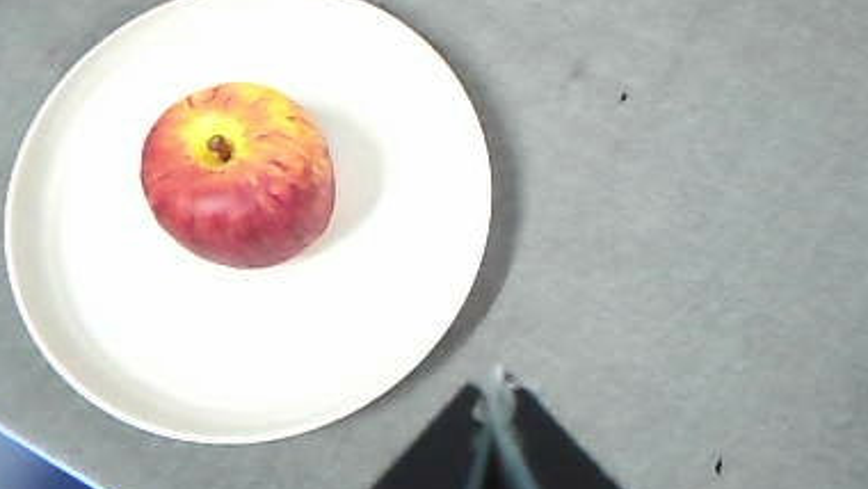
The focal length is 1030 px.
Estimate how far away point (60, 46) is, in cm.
47.8
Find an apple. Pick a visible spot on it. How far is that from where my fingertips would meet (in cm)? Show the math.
Where the fingertips would meet: pixel (513, 454), depth ≈ 12.3 cm
Apple: pixel (234, 174), depth ≈ 38.2 cm
Ahead = object depth − fingertip depth = 38.2 − 12.3 = 25.9 cm
Right of the fingertips ≈ -10.1 cm
Down from the fingertips ≈ -4.2 cm
Total distance = √(ahead² + right² + down²) = √(25.9² + (-10.1)² + (-4.2)²) = 28.1 cm
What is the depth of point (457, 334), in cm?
43.4
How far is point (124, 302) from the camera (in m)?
0.435
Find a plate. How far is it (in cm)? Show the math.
Position in the image: (373, 279)
Opposite edges: (25, 324), (469, 102)
Size in pixels = √((469 − 25)² + (324 − 102)²) = 496 px
Real size ≈ 20.1 cm
Depth = focal length × real size / size in pixels = 1030 × 20.1 / 496 = 41.7 cm
